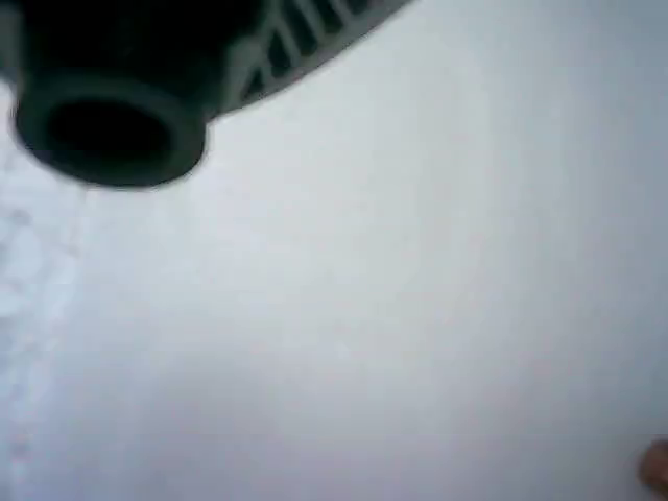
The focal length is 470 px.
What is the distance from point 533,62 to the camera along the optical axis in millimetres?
175

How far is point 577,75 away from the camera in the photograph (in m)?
0.176

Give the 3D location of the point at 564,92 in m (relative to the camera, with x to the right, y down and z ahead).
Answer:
(0.082, -0.060, 0.178)

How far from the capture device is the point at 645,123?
7.15 inches

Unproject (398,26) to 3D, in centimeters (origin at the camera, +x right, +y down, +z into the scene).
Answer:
(1.9, -8.2, 17.3)

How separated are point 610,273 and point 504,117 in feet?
0.266

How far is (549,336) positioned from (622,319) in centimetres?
3.2

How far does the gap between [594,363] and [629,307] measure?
0.030 metres

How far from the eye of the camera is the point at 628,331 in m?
0.207

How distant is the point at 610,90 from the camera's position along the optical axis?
0.178 m

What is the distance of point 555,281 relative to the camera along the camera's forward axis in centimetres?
20.1

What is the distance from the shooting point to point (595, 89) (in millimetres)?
178

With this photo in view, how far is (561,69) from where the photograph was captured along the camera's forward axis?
0.176 m
